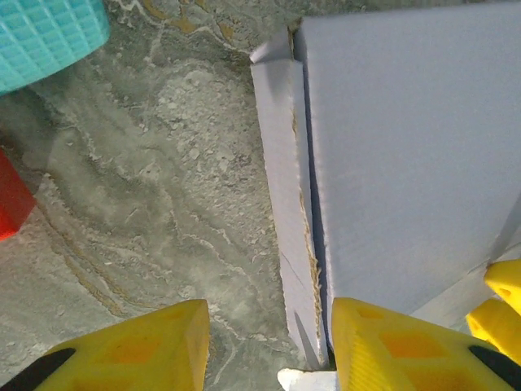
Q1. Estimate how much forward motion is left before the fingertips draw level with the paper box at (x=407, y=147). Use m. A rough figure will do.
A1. ~0.05 meters

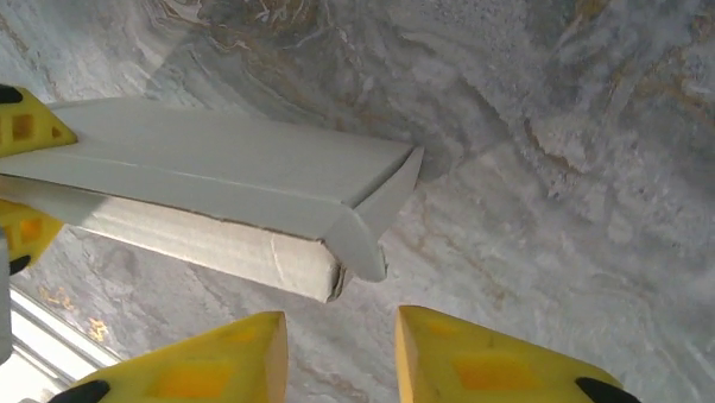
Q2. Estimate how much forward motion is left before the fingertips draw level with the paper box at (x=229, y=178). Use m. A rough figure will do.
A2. ~0.07 meters

